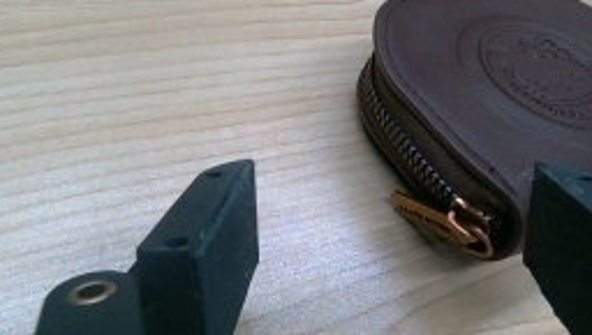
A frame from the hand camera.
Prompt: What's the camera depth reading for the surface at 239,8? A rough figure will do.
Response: Approx. 18 centimetres

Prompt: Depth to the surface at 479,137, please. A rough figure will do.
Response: Approx. 12 centimetres

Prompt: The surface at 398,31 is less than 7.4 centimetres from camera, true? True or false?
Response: False

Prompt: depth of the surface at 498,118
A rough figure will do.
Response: Approx. 12 centimetres

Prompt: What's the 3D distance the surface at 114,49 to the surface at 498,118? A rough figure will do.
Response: Approx. 12 centimetres

